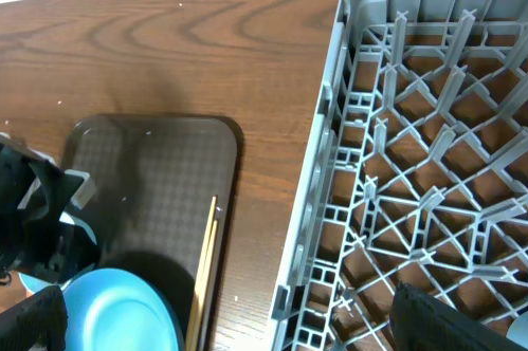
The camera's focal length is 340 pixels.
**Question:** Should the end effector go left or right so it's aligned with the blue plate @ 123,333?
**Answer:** Left.

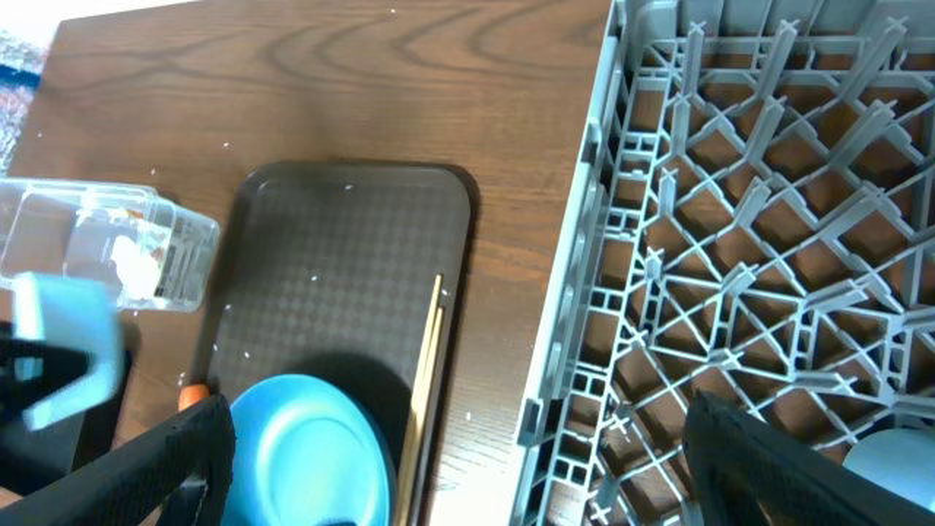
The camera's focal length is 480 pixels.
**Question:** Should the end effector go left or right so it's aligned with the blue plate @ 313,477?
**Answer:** Left.

